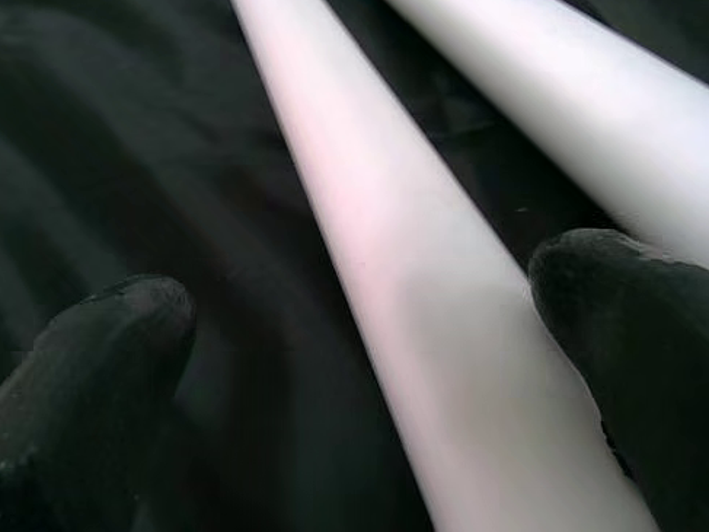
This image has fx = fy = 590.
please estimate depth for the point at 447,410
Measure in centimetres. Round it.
~10 centimetres
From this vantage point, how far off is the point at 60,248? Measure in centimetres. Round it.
~18 centimetres
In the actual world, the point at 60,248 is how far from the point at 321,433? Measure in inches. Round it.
~4 inches
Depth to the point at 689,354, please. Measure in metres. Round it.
~0.07 metres
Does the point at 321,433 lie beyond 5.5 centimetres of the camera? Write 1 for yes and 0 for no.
1
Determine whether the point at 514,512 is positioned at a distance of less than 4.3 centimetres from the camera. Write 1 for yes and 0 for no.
0
